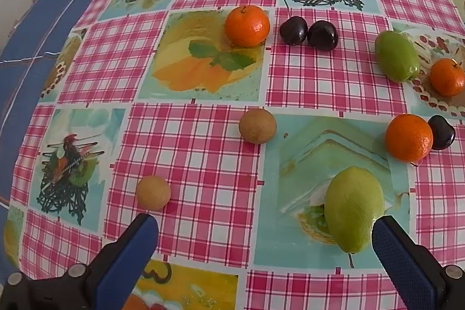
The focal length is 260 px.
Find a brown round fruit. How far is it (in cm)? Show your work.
Position in the image: (257, 125)
Edges: (238, 126), (277, 126)
Size in the image = 277 - 238 = 39 px
Actual size: about 2.7 cm
Depth = focal length * actual size / size in the image = 260 * 2.7 / 39 = 18.0 cm
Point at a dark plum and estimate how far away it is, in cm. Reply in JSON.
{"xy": [442, 132], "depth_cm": 16.7}
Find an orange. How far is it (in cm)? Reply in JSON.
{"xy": [408, 137], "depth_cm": 15.8}
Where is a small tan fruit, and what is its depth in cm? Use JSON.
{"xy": [153, 191], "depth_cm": 16.5}
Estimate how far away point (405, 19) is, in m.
0.23
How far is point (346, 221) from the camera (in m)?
0.14
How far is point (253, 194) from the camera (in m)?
0.18
